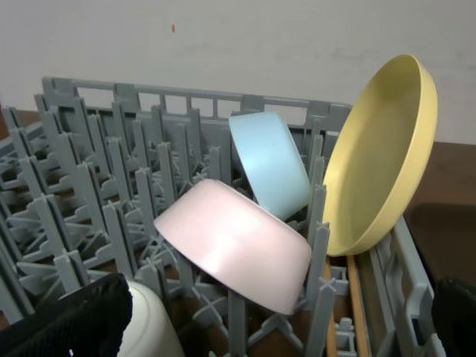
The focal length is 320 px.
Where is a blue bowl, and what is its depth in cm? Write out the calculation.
Location: (261, 134)
Edge pixels: (252, 114), (292, 213)
Apparent size = √((292 − 252)² + (213 − 114)²) = 107 px
Actual size ≈ 9.9 cm
Distance from the camera = focal length × actual size ÷ apparent size = 320 × 9.9 ÷ 107 = 29.6 cm
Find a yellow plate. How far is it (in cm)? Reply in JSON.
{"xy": [380, 155], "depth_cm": 31.3}
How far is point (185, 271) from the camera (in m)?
0.269
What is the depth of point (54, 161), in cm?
44.4
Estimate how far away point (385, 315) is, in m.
0.220
